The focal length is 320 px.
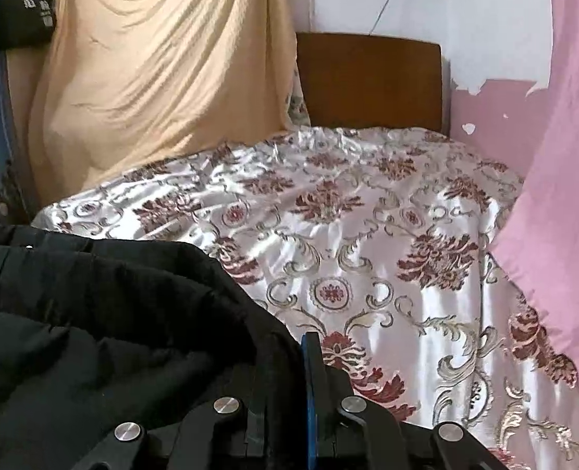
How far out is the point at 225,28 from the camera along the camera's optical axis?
3.646 ft

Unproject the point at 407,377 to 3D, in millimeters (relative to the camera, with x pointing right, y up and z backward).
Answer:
(137, -161, -326)

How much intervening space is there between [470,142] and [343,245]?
1.077 metres

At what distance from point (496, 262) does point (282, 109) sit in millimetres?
1201

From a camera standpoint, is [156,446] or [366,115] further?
[366,115]

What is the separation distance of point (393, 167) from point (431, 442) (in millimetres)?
891

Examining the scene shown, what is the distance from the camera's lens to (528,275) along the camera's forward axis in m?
0.414

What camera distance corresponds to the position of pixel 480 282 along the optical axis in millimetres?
416

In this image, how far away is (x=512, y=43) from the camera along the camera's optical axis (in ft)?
2.575

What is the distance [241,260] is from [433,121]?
132.2 cm

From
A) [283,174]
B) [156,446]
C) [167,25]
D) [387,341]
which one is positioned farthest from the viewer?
[167,25]

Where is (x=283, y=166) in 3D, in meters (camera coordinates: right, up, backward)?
(-0.018, 0.222, -1.026)

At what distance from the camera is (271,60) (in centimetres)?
133.4

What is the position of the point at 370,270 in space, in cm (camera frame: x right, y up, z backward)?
(13.1, -5.6, -50.8)

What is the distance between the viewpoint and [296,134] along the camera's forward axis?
1.331 meters

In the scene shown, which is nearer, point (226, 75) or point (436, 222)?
point (436, 222)

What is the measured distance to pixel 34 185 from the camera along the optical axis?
1113 millimetres

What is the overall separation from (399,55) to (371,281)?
1315 mm

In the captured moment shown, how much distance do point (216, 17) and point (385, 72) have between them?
2.621 ft

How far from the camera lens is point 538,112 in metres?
0.726

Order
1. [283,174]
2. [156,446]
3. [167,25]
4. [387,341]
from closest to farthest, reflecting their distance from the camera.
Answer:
1. [156,446]
2. [387,341]
3. [283,174]
4. [167,25]

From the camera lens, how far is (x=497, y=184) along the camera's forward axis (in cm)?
75.5

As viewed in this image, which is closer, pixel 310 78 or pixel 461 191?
pixel 461 191
